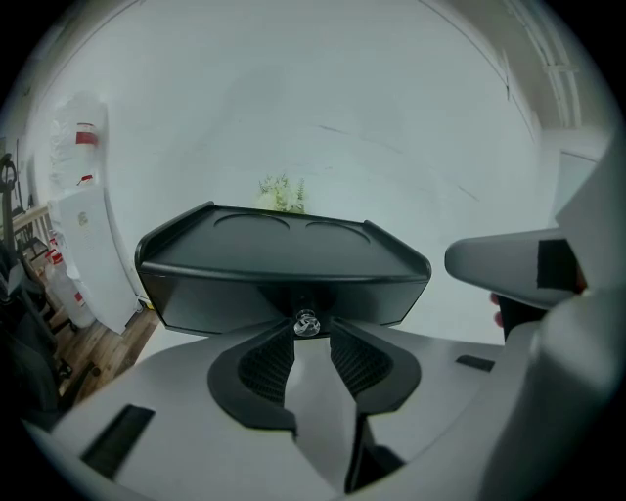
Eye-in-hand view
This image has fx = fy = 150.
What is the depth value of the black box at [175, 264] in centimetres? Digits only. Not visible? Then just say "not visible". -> 8.8
